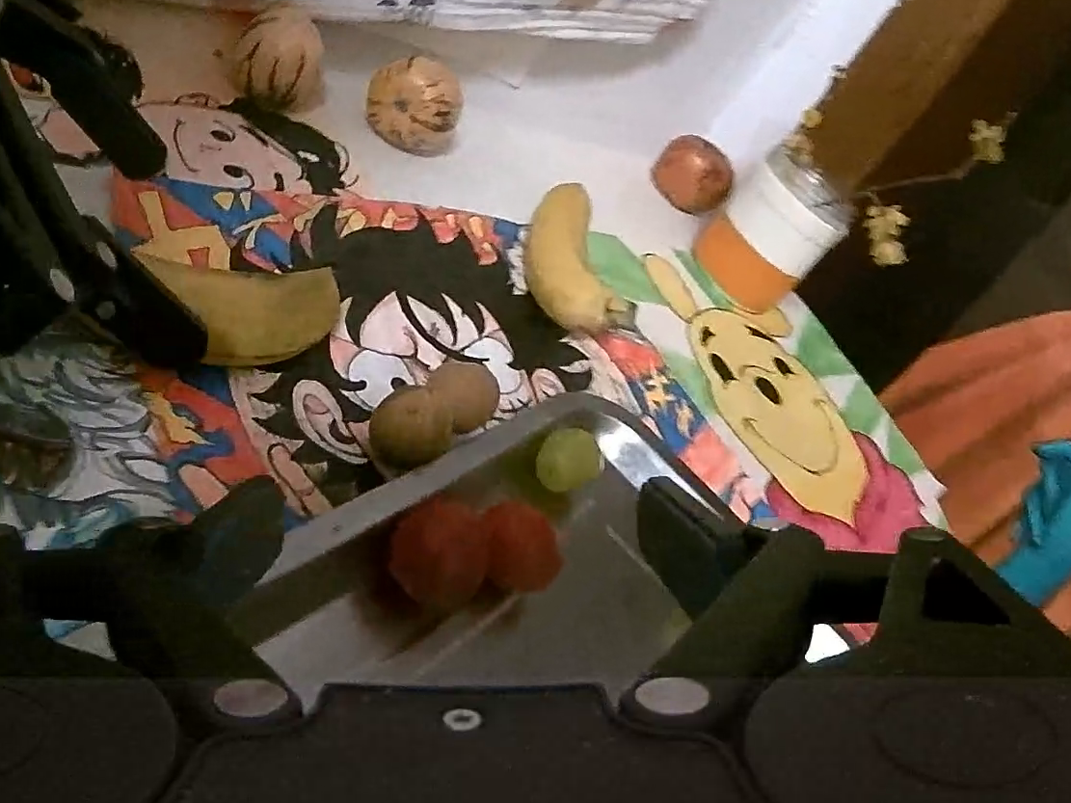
### If someone viewed this photo upside down, would the green grape at (569, 459) look lower than the banana at (558, 276) to them?
(a) no
(b) yes
(a) no

### Because of the metal tray at (328, 615), which side of the frame is the safe lane, left or right?
(a) right
(b) left
(a) right

